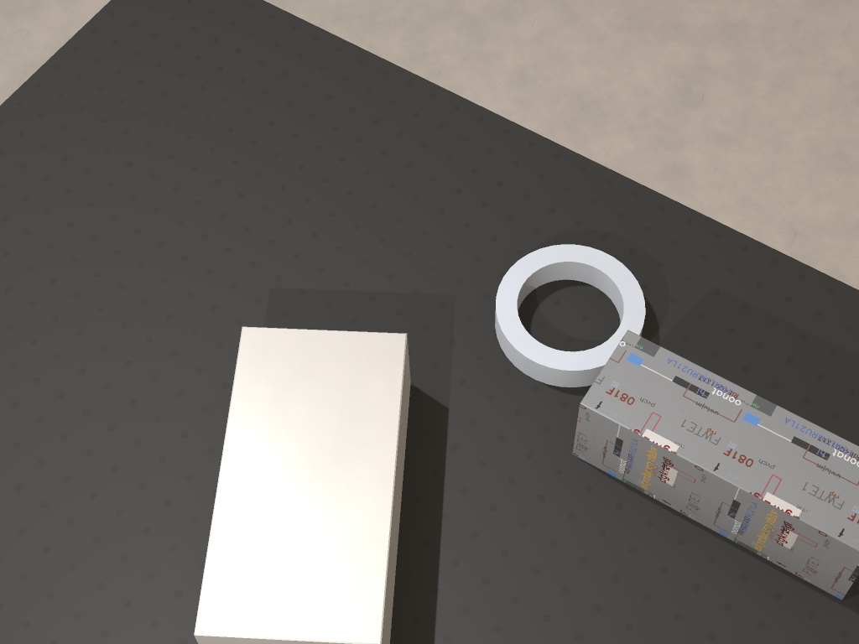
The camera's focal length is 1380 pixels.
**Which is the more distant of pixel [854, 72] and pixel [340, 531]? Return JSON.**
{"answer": "pixel [854, 72]"}

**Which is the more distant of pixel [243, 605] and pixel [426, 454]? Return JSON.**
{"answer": "pixel [426, 454]"}

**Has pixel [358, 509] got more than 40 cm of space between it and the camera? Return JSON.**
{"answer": true}

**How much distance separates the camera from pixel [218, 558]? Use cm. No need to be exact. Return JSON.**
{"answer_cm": 84}

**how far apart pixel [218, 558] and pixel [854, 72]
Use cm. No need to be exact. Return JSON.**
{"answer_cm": 165}

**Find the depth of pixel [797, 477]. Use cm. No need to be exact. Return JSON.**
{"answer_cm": 85}

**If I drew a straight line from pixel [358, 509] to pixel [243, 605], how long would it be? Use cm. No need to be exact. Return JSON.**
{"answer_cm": 9}

